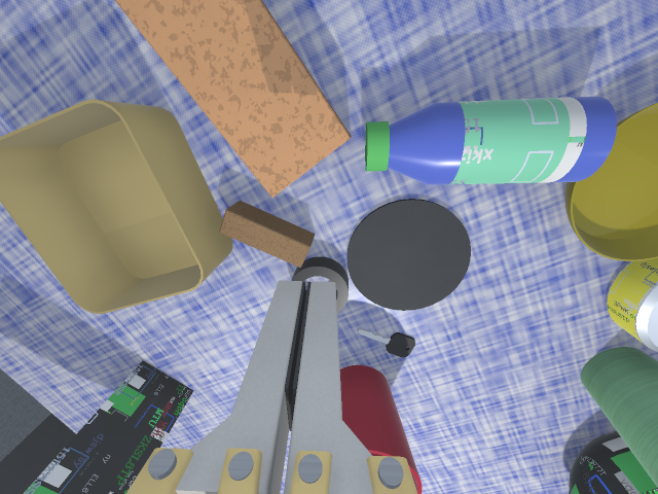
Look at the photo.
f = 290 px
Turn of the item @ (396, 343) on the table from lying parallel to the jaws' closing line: 20 deg
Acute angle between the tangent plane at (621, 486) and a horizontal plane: 88 deg
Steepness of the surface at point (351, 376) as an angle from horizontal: 81 deg
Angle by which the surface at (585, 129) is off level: 18 deg
